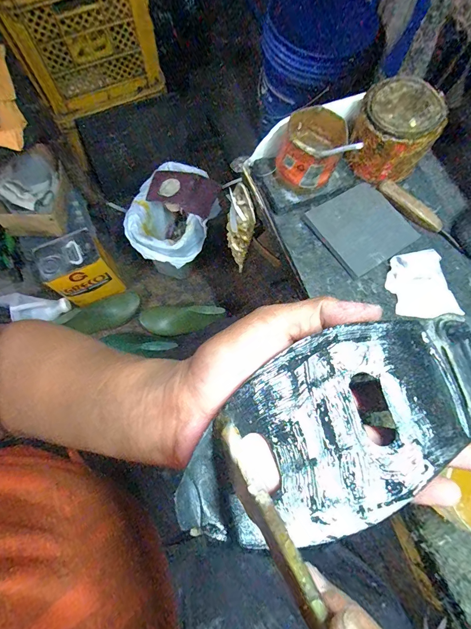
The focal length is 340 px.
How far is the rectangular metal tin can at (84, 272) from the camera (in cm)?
97.1
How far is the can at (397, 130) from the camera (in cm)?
47.9
